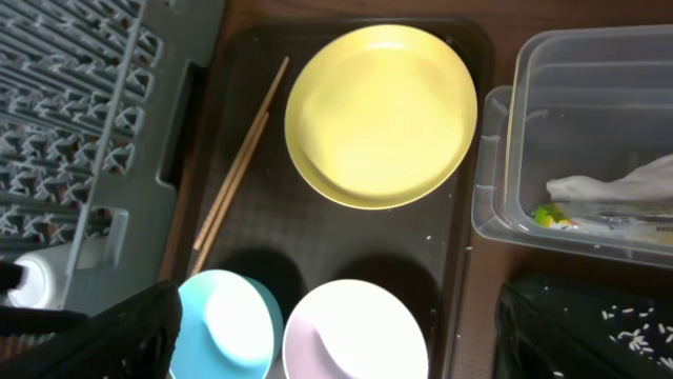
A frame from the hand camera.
left or right to line up w/ the green wrapper?
Right.
Please estimate the fingertips' distance from the yellow plate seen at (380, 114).
Approx. 278 mm.
gripper to the napkin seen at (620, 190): go left or go right?
Right.
Estimate how far the chopsticks sits to the left or right of the gripper tips.
Left: 105 mm.
